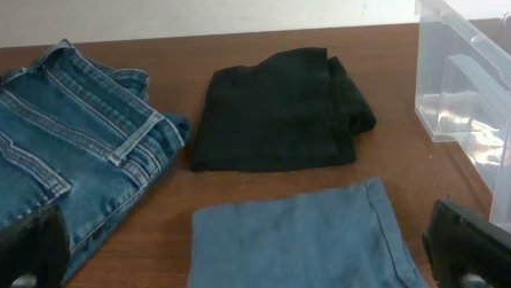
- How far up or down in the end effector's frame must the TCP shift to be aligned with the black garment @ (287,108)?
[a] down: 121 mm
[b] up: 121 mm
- a
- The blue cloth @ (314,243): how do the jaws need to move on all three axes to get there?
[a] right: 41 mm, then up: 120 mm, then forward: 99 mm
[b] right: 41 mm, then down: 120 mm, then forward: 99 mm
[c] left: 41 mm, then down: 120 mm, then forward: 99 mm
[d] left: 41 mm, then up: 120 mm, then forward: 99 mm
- b
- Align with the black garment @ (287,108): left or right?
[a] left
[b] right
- b
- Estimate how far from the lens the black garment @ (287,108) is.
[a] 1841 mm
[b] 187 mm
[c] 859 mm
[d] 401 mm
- d
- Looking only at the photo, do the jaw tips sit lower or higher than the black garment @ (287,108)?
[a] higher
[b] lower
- b
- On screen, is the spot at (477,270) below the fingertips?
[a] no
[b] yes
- b
